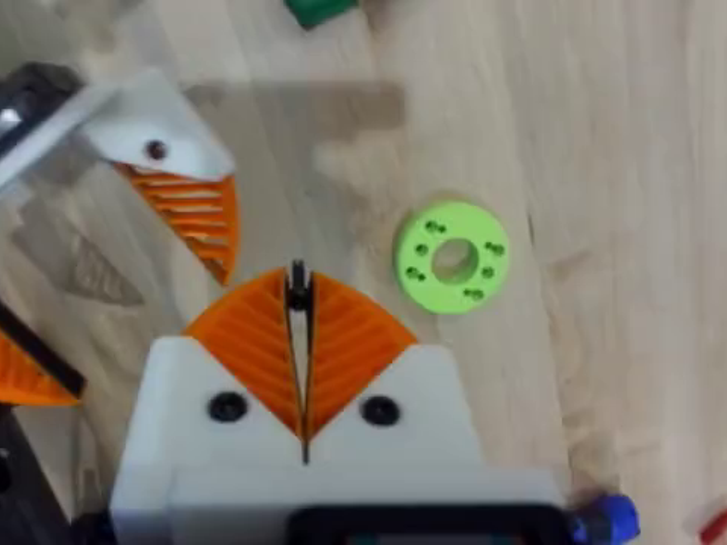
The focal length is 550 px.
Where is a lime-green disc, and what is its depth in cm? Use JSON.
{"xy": [450, 289], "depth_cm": 43.3}
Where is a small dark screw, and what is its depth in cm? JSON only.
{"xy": [227, 403], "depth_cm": 14.0}
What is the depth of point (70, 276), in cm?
42.5
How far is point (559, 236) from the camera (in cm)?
45.0
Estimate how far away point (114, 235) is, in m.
0.418
